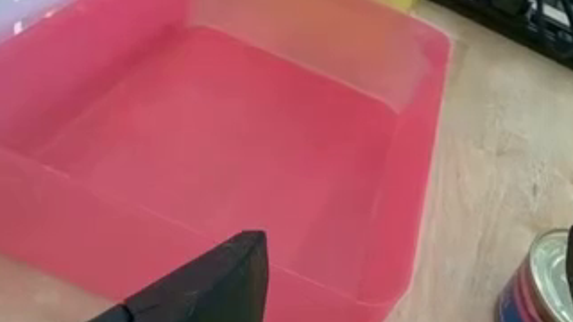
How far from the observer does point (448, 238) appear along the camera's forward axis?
1.096ft

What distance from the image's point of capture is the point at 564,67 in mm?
586

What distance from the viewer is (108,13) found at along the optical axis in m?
0.324

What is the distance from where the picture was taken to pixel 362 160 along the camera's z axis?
1.207ft

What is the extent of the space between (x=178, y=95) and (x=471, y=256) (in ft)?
0.663

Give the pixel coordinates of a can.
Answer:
(557, 319)

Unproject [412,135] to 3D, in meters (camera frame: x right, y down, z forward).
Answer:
(0.077, -0.016, 0.348)

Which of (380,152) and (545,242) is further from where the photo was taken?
(380,152)

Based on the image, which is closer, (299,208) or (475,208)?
(299,208)

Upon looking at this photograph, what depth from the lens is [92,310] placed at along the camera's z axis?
0.247 metres

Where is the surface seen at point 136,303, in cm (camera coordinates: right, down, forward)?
(-1.9, 1.8, 7.9)

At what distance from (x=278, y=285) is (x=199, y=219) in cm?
10.4

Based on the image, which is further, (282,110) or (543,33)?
(543,33)

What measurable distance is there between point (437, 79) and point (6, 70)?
0.234 m

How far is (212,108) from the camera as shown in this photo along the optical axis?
367mm

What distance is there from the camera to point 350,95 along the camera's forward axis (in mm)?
420

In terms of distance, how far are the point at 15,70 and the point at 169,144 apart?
0.090 meters

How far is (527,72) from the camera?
1.787 ft
